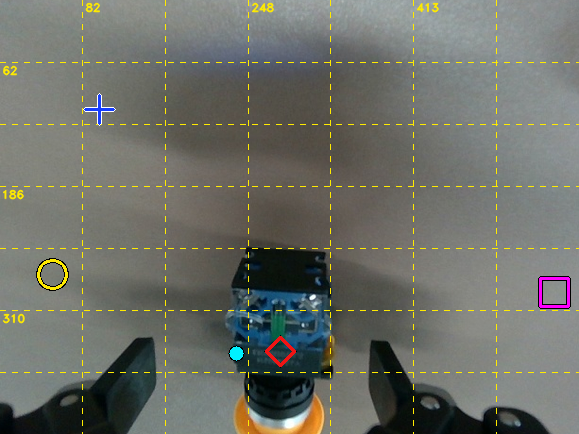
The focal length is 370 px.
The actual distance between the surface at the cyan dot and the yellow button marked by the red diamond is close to 0.6 inches.
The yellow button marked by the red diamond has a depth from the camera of 5.2 inches.
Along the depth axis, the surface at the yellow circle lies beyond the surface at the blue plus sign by 1.2 inches.
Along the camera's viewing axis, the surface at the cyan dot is 5.2 inches out.
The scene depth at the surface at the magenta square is 5.7 inches.
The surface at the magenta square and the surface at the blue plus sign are 7.3 inches apart.
